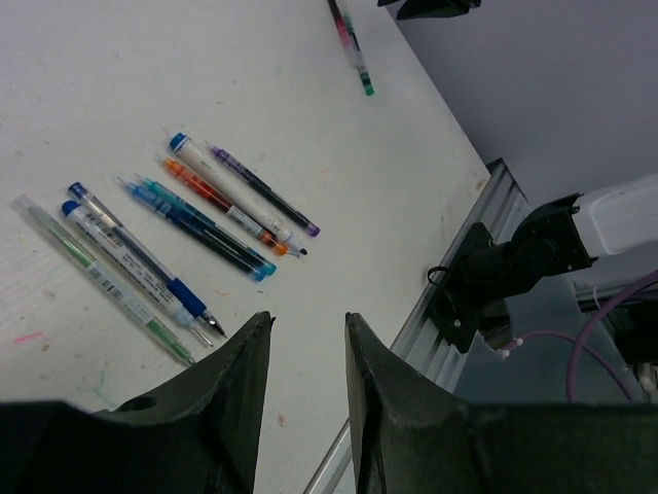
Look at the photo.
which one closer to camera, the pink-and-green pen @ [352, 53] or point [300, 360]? point [300, 360]
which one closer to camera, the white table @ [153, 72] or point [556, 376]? white table @ [153, 72]
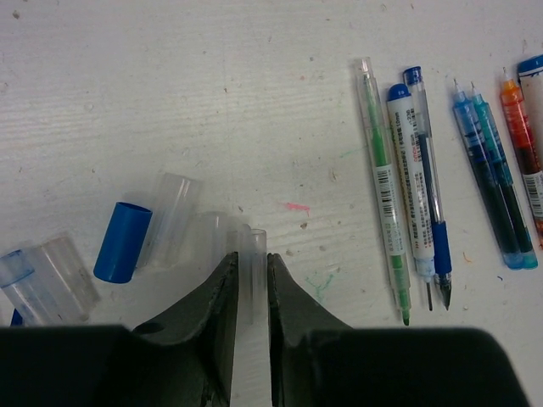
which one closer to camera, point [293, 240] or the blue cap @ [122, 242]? blue cap @ [122, 242]
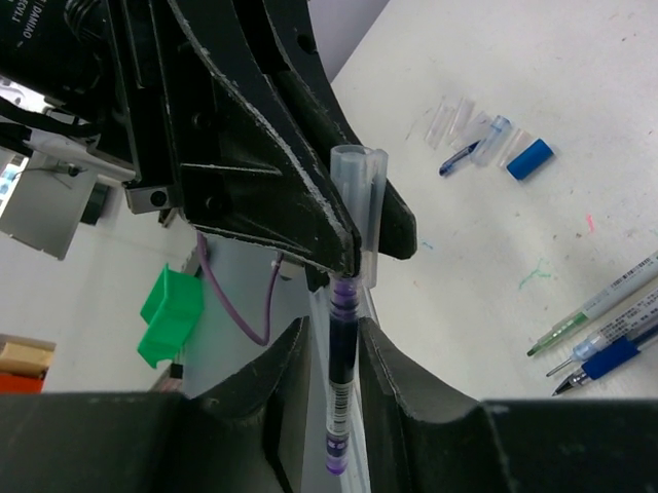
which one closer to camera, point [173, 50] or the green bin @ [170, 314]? point [173, 50]
